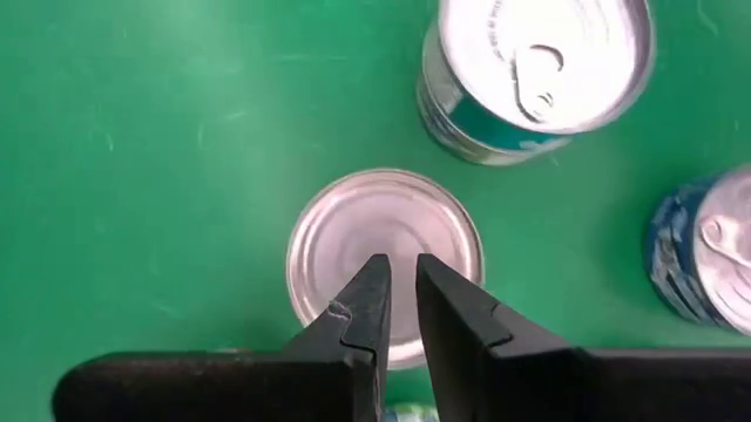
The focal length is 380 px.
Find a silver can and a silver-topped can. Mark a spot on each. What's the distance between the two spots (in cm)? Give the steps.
Silver can: pixel (538, 63), depth ≈ 14.8 cm
Silver-topped can: pixel (697, 257), depth ≈ 17.7 cm
Difference in the image plane ≈ 11.8 cm
Depth difference = 17.7 - 14.8 = 2.9 cm
Distance = sqrt(difference in the image plane^2 + depth difference^2) = sqrt(11.8^2 + 2.9^2) = 12.2 cm
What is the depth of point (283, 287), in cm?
19.5
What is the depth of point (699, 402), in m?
0.036
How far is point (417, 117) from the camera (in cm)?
20.7
